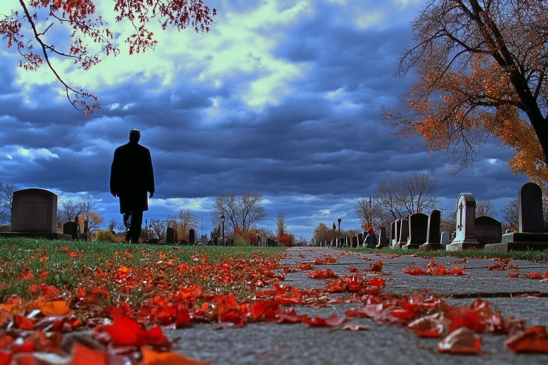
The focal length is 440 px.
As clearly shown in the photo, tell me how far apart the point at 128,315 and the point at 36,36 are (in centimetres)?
961

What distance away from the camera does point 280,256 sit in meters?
11.4

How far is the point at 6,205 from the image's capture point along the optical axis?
61406 mm

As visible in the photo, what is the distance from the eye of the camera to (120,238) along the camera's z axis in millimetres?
29641

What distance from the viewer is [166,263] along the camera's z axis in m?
5.50

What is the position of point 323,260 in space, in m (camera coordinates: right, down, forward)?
(0.93, 1.47, 8.22)

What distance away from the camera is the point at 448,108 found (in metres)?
18.4

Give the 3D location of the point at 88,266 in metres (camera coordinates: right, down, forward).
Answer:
(-1.97, 0.89, 4.65)

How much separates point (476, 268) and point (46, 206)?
14.7 metres

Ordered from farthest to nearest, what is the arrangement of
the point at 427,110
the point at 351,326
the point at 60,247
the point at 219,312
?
the point at 427,110, the point at 60,247, the point at 219,312, the point at 351,326

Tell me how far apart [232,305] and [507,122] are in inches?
907

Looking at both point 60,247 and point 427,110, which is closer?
point 60,247

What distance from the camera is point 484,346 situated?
4.75 feet

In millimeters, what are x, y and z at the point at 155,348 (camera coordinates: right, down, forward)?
(-389, 548, 1440)

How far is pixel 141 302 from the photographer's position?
2.69 metres

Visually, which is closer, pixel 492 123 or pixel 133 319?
pixel 133 319

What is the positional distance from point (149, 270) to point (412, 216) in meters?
18.1

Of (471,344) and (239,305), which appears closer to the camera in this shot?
(471,344)

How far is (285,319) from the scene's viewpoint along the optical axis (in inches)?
76.3

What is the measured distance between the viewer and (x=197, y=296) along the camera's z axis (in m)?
2.75

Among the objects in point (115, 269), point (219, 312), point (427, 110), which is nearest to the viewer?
point (219, 312)

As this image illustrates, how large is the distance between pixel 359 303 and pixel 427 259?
23.5 ft

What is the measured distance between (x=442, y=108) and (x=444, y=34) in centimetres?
313
